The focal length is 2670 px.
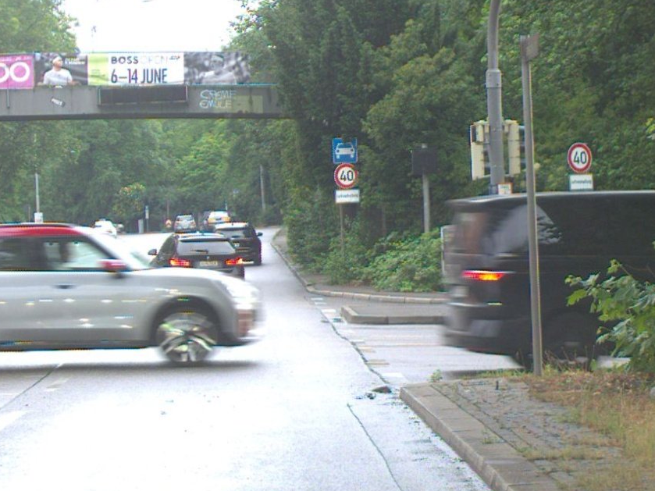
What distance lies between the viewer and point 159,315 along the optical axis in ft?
98.3

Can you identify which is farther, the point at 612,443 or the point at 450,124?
the point at 450,124

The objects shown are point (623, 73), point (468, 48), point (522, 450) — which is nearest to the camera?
point (522, 450)

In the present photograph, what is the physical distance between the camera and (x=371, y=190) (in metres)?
63.8

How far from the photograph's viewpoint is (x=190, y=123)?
7733cm

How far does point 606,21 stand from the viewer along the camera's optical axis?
187ft

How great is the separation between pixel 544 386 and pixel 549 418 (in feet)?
11.1

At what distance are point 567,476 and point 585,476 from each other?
0.13 metres

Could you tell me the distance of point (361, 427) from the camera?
20.3 meters

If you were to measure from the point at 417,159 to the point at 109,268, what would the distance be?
32317 mm

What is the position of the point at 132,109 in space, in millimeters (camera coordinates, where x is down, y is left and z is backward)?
(-3774, 5461, -74834)

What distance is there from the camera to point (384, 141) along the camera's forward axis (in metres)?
63.3

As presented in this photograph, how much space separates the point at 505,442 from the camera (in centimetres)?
1718

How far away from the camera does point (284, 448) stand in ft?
61.5

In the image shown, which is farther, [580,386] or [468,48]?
[468,48]

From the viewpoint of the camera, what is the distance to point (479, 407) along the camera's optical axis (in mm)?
20482

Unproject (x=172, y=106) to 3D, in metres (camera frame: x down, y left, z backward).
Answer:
(-3.87, 4.35, -74.79)

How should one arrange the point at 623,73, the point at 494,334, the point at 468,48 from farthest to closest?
the point at 623,73 → the point at 468,48 → the point at 494,334

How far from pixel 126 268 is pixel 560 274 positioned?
756cm

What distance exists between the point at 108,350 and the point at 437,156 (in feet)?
109

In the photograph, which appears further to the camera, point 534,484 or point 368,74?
point 368,74

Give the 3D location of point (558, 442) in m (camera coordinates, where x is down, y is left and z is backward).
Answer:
(1.26, -1.48, -17.21)

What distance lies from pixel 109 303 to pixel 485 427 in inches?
458
